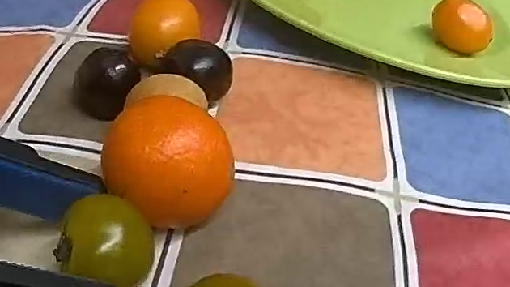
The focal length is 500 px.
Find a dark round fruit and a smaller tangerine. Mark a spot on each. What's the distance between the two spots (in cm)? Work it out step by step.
Dark round fruit: at (197, 58), depth ≈ 18.3 cm
Smaller tangerine: at (462, 26), depth ≈ 23.0 cm
Gap in the image plane ≈ 13.8 cm
Depth gap = 23.0 − 18.3 = 4.7 cm
Straight-line distance = √(gap in the image plane² + depth gap²) = √(13.8² + 4.7²) = 14.6 cm
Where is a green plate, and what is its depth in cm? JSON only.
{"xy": [377, 11], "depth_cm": 26.6}
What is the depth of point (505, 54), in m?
0.24
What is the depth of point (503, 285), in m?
0.15
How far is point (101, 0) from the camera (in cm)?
25.1
